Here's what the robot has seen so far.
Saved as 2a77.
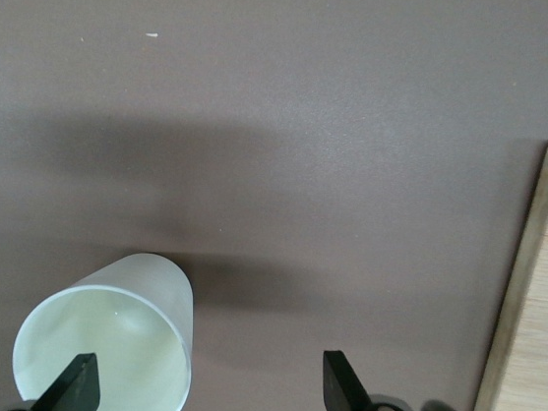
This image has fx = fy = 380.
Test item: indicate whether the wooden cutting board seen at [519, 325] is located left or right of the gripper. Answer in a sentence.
For the wooden cutting board seen at [519, 325], it's right.
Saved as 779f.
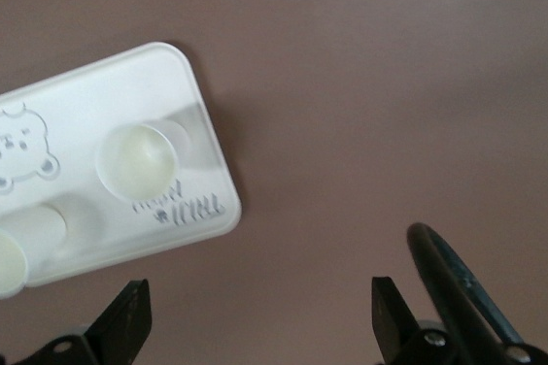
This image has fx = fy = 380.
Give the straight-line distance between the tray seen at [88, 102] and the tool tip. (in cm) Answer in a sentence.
The tray seen at [88, 102] is 34.0 cm away.
